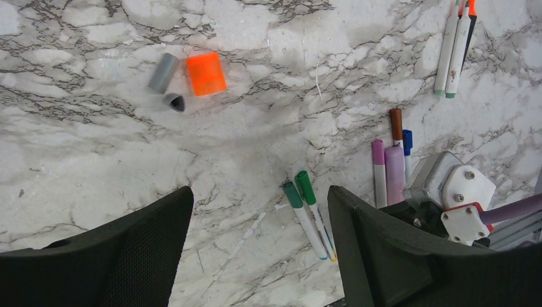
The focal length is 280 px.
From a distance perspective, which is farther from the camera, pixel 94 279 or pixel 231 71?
pixel 231 71

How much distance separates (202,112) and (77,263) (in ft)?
0.629

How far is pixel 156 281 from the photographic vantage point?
0.331 ft

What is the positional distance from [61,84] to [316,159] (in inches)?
9.27

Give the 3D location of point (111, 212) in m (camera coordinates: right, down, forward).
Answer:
(-0.136, 0.046, 0.230)

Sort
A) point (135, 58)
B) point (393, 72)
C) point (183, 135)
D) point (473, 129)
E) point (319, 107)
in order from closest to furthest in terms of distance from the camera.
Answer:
1. point (135, 58)
2. point (183, 135)
3. point (319, 107)
4. point (393, 72)
5. point (473, 129)

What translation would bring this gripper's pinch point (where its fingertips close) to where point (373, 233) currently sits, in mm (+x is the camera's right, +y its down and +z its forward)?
(38, 5, -63)

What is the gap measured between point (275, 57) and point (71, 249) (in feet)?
0.746

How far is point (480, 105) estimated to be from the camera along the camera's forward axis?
42.1 cm

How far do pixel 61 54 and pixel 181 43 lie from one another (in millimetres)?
81

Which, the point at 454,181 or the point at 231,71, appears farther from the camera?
the point at 231,71

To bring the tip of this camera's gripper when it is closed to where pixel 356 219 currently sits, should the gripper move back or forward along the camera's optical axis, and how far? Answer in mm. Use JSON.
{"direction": "back", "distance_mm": 46}

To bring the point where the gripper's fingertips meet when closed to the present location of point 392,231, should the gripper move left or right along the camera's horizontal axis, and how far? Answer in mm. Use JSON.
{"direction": "right", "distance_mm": 43}

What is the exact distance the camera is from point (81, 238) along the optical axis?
0.079 m

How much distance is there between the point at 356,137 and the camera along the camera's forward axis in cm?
32.7

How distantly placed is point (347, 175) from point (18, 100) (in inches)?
12.15

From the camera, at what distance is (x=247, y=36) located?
9.43 inches

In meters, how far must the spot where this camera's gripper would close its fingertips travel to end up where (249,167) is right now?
0.127

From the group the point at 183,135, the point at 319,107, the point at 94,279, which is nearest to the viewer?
the point at 94,279

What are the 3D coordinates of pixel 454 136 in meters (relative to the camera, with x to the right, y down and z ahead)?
(0.272, -0.031, 0.413)

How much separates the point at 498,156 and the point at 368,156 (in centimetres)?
31.8

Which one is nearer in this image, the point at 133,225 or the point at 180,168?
the point at 133,225

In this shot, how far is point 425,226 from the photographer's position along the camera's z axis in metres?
0.187

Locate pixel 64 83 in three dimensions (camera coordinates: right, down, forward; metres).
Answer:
(-0.147, -0.052, 0.193)

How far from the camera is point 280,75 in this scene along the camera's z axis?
26.3 centimetres

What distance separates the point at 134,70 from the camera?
0.209m

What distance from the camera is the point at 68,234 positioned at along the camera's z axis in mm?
220
